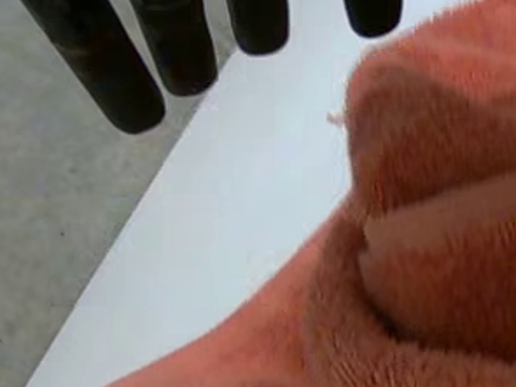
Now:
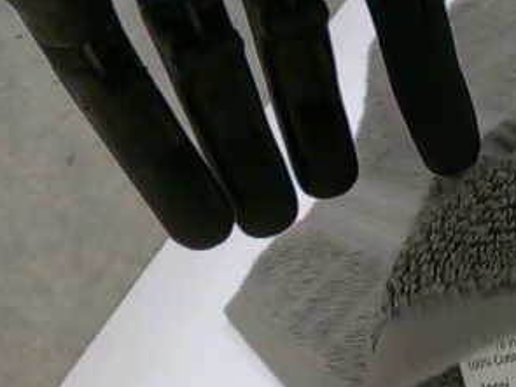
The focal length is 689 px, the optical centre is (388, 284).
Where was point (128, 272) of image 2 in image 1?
[49, 318]
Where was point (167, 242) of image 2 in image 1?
[93, 278]
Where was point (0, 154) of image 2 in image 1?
out of view
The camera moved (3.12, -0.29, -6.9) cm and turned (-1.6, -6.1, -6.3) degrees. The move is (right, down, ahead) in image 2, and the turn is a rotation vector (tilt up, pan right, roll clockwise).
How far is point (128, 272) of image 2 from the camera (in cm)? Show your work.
Same point in image 1: (49, 318)
Lens distortion: small
Corrected for the turn = (49, 318) rotated by (1.6, 6.1, 6.3) degrees = (135, 266)
Disparity in x = 135 − 128 = 7 px, too small to triangulate
Estimated depth ≈ 58.7 cm
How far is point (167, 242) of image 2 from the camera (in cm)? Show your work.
Same point in image 1: (93, 278)
Lens distortion: small
Corrected for the turn = (93, 278) rotated by (1.6, 6.1, 6.3) degrees = (179, 232)
Disparity in x = 179 − 167 = 12 px
Pixels from centre = 179 − 388 = -209 px
Depth = (focal length × move right − pixels from centre × move ahead) ÷ disparity = (689 × 3.12 − (-209) × (-6.9)) ÷ 12 = (2149.68 − 1442.1) ÷ 12 = 707.58 ÷ 12 = 59.0 cm
